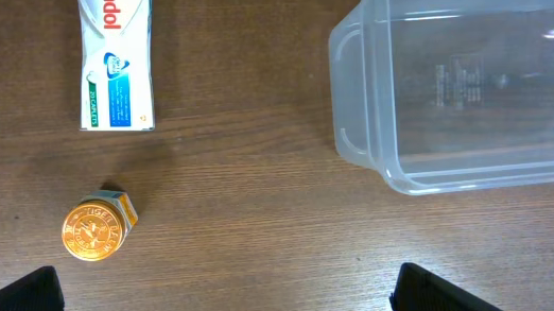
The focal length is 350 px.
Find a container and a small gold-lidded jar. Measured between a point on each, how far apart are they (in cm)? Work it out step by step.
Container: pixel (450, 40), depth: about 28.5 cm
Small gold-lidded jar: pixel (99, 223), depth: about 22.0 cm
Offset in the image plane: about 30.3 cm
Depth offset = 28.5 - 22.0 = 6.5 cm
Straight-line distance = sqrt(offset in the image plane^2 + depth offset^2) = sqrt(30.3^2 + 6.5^2) = 31.0 cm
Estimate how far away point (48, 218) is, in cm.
26.9
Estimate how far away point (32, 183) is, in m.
0.266
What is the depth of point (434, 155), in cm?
29.2
